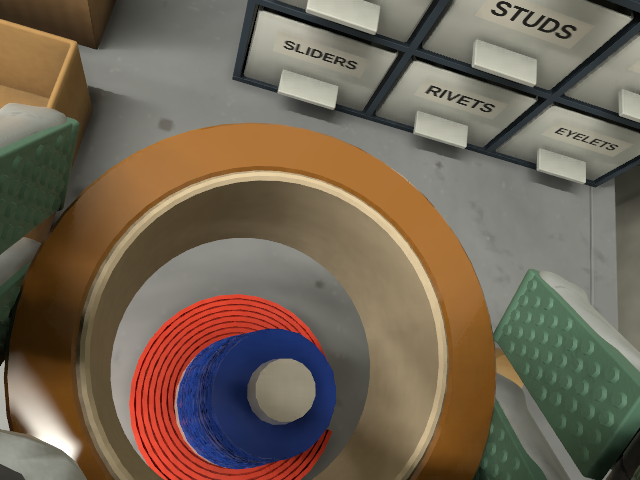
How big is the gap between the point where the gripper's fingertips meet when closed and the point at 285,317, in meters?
0.186

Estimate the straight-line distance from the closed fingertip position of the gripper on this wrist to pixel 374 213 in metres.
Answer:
0.030

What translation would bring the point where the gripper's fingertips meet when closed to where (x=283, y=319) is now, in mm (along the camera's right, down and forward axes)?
(-13, 31, 184)

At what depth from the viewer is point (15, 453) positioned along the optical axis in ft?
0.127

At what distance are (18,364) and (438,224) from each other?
0.097 meters

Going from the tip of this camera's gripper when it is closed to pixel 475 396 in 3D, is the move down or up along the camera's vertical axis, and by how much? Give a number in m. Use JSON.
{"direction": "down", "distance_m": 0.022}

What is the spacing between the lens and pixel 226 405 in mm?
187

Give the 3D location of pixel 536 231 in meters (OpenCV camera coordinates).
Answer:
(0.165, -0.006, 0.420)

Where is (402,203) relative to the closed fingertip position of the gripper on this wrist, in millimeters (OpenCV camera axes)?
(29, -23, 9)

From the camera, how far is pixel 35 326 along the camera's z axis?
10.7 centimetres

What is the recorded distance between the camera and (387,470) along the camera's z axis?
12.4cm

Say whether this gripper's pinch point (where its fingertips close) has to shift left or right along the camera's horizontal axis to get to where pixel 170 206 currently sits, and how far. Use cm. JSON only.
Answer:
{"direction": "left", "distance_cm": 2.5}

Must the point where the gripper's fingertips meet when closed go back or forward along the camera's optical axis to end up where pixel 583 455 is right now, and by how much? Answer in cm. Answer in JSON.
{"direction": "back", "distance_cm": 3.1}

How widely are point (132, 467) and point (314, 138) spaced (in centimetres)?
8.4

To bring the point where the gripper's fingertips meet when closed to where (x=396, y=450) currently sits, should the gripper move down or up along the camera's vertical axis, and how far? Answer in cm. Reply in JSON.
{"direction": "down", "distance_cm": 3.5}

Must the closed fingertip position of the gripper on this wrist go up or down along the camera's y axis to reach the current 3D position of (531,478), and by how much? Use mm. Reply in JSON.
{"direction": "down", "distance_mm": 33}

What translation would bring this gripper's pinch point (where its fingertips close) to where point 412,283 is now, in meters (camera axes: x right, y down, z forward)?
(0.031, -0.003, 0.009)

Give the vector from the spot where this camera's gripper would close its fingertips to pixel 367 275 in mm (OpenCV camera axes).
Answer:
(22, -4, 29)

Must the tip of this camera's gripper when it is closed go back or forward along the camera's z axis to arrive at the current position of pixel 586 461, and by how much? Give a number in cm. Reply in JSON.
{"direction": "back", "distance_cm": 3.1}

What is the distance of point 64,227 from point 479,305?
0.095 meters
